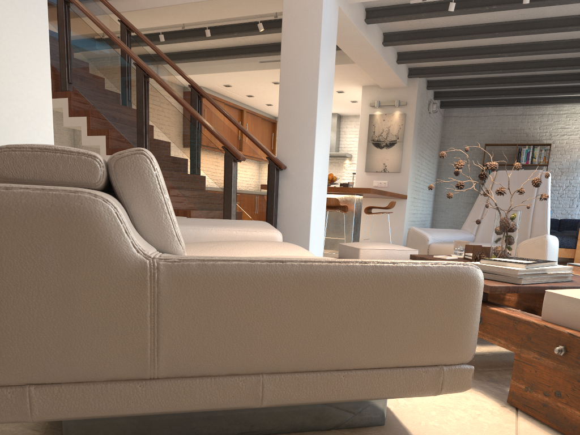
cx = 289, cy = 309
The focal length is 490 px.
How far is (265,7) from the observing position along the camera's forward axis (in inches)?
225

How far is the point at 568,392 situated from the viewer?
4.77ft

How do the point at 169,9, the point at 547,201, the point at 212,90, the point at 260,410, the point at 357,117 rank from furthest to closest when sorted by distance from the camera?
the point at 357,117 > the point at 212,90 > the point at 169,9 > the point at 547,201 > the point at 260,410

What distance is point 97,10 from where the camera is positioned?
19.5 ft

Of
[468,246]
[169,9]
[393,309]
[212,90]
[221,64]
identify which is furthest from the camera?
[212,90]

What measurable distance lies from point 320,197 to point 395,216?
395cm

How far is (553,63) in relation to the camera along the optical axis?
7645 millimetres

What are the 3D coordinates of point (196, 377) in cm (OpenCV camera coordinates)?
(-20, 14, 104)

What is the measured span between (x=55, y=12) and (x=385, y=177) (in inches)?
227

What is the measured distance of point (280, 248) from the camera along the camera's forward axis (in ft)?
7.78

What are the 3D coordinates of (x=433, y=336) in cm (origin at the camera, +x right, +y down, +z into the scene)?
(34, 6, 116)

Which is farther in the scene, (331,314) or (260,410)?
(260,410)

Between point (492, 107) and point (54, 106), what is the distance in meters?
9.45

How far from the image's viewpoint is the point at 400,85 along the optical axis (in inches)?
333

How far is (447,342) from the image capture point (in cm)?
118

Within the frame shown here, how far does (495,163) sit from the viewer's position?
2259 millimetres

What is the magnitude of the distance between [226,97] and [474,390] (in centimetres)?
1002

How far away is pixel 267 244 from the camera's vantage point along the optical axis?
8.05ft

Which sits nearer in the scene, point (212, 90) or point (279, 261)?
point (279, 261)

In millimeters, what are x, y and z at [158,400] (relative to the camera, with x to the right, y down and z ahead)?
(-270, 187, 1016)

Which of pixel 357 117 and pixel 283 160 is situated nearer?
pixel 283 160

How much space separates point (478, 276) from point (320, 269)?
399 millimetres

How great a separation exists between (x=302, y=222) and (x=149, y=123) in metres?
1.82
